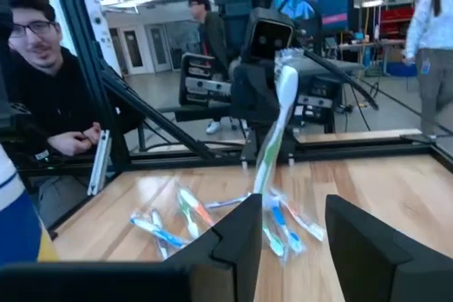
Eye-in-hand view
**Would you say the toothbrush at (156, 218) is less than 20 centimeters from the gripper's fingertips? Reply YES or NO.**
NO.

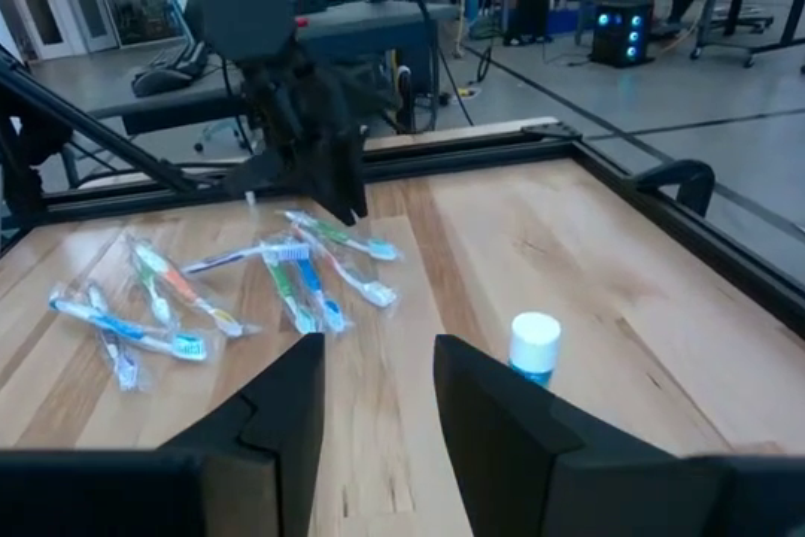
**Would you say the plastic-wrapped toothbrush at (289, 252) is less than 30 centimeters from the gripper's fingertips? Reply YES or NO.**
NO.

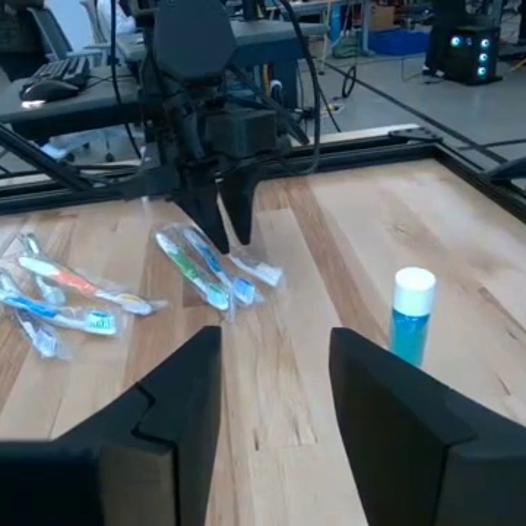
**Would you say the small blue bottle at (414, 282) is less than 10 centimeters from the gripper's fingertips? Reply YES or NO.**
NO.

